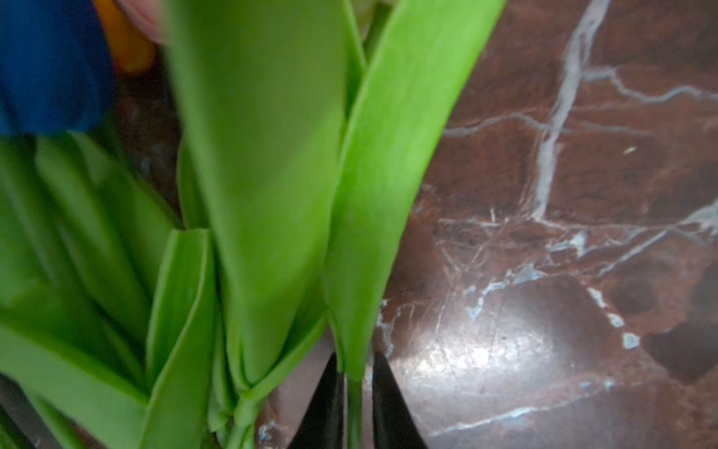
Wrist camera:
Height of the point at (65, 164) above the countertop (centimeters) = 3.5
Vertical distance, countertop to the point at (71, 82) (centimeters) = 4.0
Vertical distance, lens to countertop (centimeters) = 8.8
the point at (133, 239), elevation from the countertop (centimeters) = 2.5
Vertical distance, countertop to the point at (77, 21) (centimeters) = 3.9
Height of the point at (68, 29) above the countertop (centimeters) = 4.1
